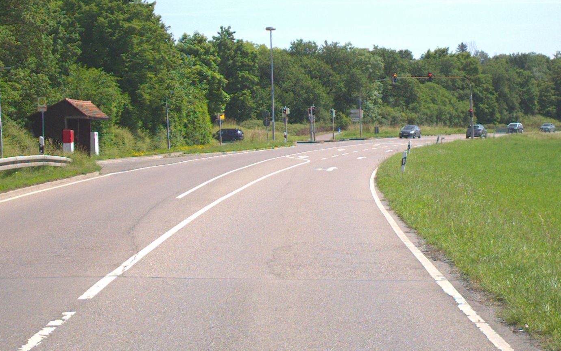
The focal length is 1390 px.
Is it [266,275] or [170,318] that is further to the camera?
[266,275]

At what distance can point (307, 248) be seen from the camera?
18.1 metres

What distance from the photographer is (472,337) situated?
10366mm

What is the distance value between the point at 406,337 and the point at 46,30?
59.7 m

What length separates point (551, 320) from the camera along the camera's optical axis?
10748 mm

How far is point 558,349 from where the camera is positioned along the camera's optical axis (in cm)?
967

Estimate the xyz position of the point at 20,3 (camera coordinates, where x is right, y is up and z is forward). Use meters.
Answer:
(-13.03, 8.56, 69.78)

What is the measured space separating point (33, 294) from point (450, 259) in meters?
5.91

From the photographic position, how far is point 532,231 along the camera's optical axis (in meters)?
18.9

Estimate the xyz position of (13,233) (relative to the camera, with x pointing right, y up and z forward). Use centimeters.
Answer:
(-393, -85, 2051)

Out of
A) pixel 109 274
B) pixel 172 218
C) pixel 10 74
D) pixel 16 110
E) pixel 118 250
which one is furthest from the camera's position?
pixel 10 74

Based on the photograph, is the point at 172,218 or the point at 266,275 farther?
the point at 172,218

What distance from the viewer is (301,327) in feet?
35.3

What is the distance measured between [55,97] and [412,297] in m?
54.3

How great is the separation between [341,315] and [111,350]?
8.46ft

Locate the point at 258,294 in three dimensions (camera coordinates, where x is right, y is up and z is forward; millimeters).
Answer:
(-199, -1096, 12936)

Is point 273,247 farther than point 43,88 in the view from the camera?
No

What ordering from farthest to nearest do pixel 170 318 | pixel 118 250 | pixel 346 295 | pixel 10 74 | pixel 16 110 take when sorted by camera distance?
pixel 10 74, pixel 16 110, pixel 118 250, pixel 346 295, pixel 170 318

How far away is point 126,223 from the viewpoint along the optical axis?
2262 centimetres

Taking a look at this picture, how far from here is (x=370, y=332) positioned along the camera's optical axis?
10.7m

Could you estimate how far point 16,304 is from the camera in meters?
12.0

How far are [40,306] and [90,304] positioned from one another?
0.43 meters

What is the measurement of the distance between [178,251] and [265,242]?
2015mm
